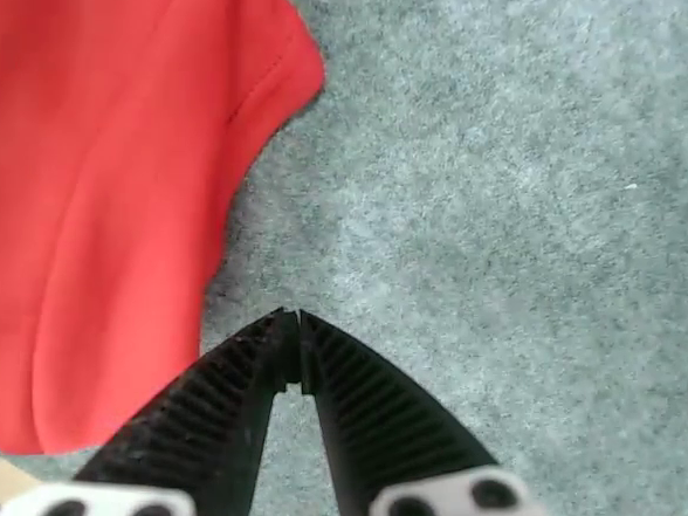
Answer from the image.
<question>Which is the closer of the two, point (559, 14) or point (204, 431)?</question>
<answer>point (204, 431)</answer>
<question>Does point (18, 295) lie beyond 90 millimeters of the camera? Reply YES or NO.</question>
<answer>YES</answer>
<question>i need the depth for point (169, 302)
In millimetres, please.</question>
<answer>178 millimeters</answer>
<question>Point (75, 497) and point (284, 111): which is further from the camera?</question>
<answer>point (284, 111)</answer>
